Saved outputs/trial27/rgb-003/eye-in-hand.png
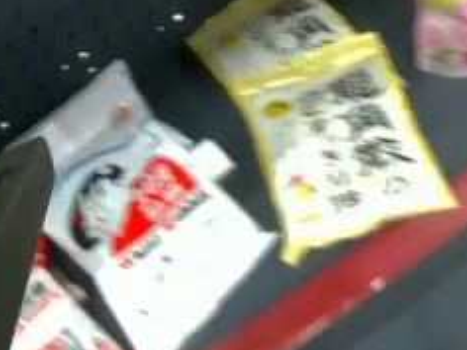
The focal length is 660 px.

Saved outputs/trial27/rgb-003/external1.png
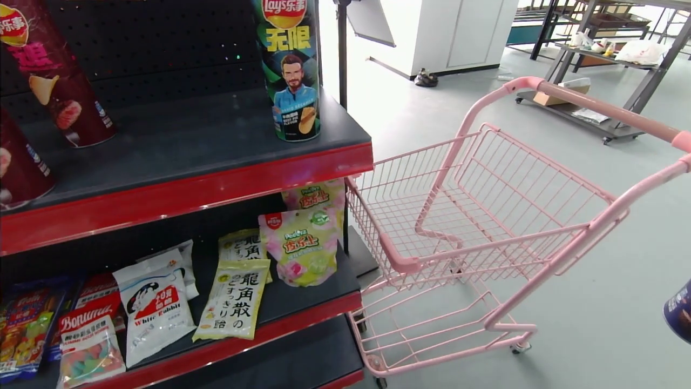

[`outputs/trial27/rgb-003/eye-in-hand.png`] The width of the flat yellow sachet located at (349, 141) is 5 inches.
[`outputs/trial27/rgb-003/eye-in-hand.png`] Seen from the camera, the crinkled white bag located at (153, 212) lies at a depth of 20 inches.
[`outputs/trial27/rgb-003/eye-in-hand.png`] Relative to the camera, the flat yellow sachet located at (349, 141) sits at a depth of 21 inches.
